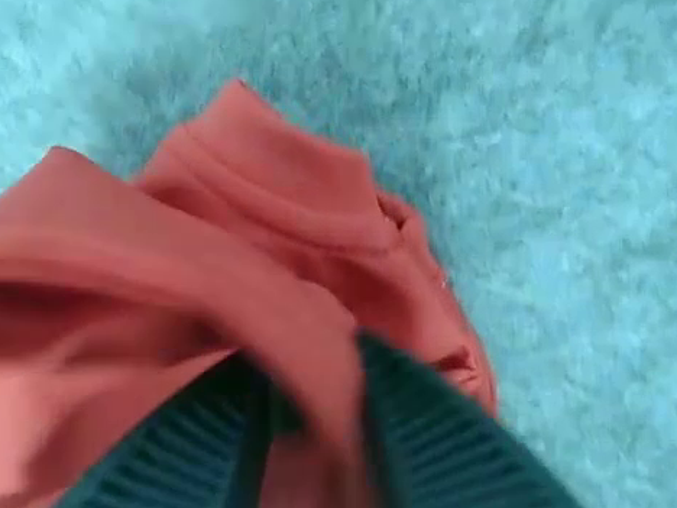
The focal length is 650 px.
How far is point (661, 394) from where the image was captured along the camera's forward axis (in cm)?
18.1

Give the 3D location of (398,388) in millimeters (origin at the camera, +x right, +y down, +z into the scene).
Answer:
(10, 23, 111)

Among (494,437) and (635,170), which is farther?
(635,170)

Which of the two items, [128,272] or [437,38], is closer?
[128,272]

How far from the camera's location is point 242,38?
0.192m

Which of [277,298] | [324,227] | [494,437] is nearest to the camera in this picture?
[494,437]

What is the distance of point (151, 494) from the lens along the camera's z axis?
8.8 cm

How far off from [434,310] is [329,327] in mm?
38

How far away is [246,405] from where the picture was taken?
108mm

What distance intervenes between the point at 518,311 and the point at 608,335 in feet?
0.082

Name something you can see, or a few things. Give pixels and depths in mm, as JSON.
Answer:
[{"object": "red shirt", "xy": [169, 275], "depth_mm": 109}]

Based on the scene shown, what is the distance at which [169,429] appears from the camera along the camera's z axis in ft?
0.329

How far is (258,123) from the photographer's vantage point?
14.6 cm

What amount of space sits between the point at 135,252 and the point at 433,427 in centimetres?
5.6

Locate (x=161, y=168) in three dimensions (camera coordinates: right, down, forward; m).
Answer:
(-0.040, -0.019, 0.149)

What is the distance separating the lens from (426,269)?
0.160 m

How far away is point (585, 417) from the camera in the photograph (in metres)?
0.182

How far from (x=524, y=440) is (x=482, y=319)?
0.035 m
